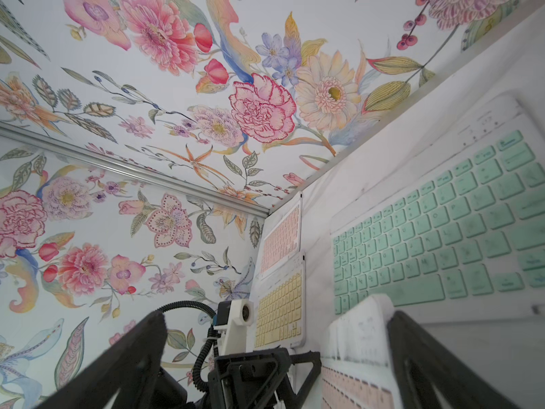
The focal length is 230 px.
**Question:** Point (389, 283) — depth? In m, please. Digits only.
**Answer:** 0.236

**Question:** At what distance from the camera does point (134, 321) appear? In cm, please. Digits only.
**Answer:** 67.4

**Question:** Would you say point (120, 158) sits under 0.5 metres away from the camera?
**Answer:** nope

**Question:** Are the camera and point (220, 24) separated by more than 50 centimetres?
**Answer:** nope

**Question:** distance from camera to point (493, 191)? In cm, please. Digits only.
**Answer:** 17.1

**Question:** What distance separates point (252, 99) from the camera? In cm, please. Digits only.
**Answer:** 39.6

